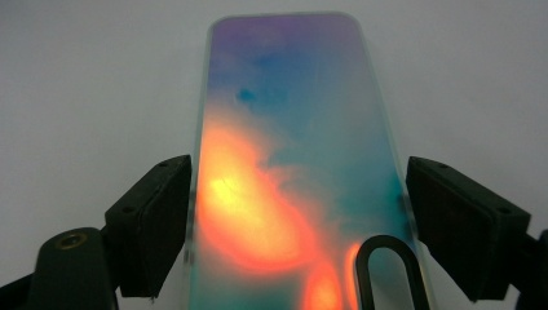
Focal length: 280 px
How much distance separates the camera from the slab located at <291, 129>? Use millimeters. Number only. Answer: 95
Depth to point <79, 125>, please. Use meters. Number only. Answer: 0.136
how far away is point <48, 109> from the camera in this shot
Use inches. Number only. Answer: 5.5
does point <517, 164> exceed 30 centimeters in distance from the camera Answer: No
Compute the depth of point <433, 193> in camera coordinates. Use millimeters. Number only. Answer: 75
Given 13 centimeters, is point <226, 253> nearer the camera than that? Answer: Yes
